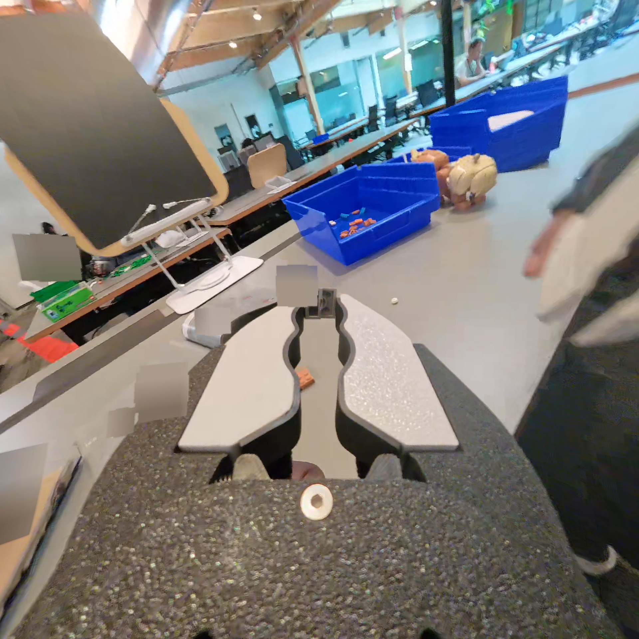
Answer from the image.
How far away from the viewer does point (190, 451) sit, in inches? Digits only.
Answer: 2.5
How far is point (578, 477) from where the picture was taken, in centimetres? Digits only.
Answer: 16.2
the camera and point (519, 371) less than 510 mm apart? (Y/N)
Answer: Y
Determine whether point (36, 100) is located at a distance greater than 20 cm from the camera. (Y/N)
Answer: Y
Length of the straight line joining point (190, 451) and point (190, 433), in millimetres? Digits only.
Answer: 4
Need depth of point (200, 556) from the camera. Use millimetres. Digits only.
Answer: 43
